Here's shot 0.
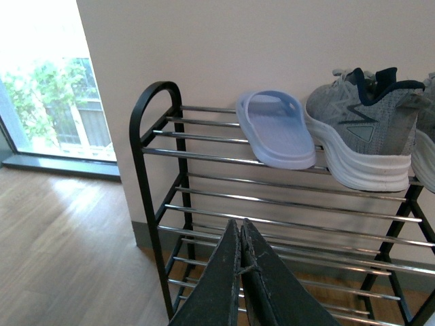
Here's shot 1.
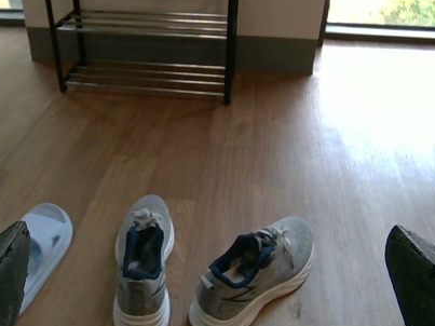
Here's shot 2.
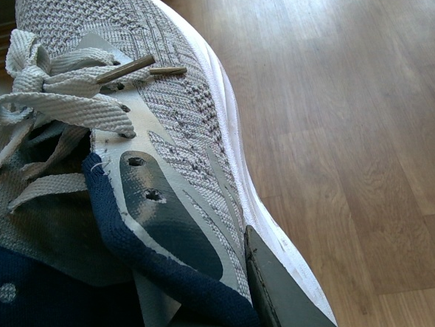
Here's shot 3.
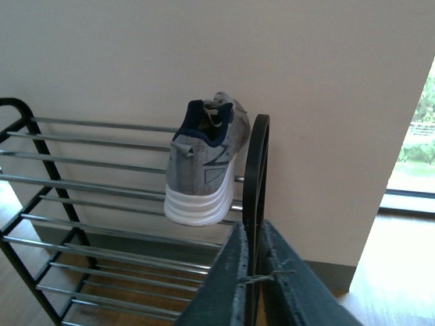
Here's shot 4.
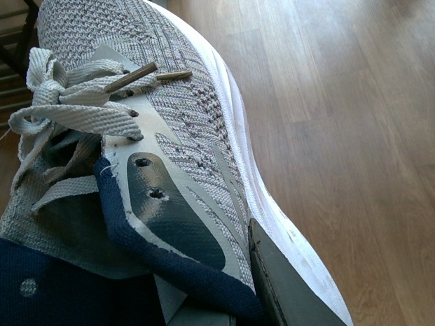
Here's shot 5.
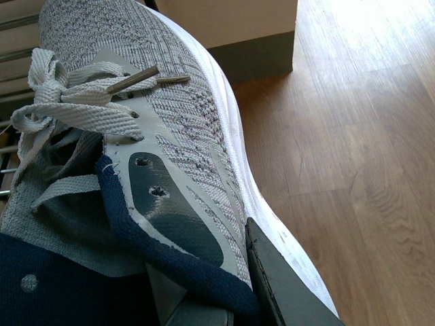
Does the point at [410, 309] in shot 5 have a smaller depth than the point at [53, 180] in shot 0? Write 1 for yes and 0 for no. 1
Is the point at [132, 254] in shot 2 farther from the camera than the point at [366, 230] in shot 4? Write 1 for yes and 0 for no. 0
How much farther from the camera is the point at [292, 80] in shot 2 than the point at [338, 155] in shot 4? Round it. 11 cm
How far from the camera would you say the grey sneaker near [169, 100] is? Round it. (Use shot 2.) 11 cm
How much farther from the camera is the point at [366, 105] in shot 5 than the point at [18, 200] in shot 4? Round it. 50 cm
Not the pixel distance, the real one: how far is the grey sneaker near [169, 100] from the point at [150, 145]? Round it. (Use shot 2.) 3 cm
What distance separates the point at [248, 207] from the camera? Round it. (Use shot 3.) 40 cm
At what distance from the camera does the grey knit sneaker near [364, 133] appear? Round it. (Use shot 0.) 28 cm
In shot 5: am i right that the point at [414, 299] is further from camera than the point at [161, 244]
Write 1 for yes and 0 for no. 1
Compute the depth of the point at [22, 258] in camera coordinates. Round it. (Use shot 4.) 9 cm
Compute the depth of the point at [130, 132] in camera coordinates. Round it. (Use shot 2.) 8 cm
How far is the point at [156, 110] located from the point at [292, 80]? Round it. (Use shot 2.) 63 cm
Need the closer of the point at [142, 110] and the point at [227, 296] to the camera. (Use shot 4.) the point at [227, 296]
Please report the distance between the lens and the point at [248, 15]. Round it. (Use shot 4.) 82 cm
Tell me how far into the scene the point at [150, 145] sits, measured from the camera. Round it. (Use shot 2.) 8 cm
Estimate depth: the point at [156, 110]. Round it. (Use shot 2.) 10 cm
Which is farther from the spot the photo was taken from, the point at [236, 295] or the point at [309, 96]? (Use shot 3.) the point at [309, 96]
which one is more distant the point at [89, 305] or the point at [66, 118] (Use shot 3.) the point at [89, 305]
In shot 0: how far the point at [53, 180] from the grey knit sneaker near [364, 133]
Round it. 135 cm
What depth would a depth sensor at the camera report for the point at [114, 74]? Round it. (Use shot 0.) 57 cm
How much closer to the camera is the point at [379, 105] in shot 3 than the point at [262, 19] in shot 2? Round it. 28 cm
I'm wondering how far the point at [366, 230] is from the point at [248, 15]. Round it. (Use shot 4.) 67 cm
